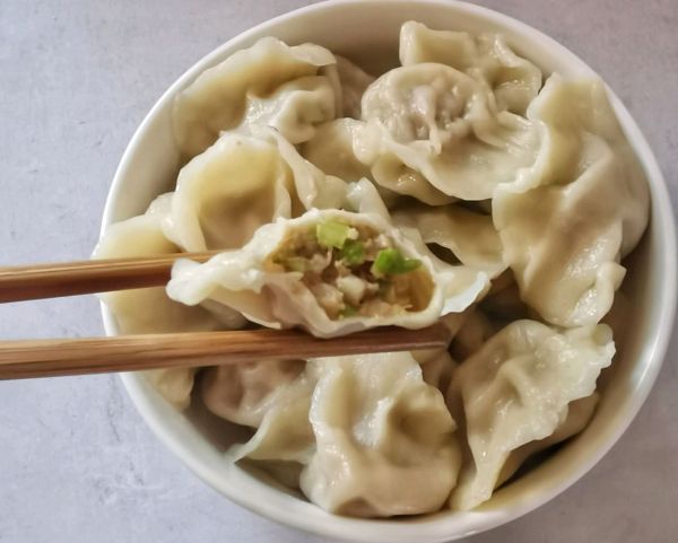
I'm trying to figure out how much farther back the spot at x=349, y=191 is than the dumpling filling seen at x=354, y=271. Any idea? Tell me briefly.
The spot at x=349, y=191 is 2 inches farther back.
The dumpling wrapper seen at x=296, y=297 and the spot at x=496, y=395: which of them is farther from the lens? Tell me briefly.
The spot at x=496, y=395 is the farther one.
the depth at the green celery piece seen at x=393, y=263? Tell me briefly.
Roughly 12 inches.
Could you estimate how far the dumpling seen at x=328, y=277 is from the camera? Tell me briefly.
The camera is 12 inches from the dumpling seen at x=328, y=277.
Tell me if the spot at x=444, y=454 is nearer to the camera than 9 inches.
no
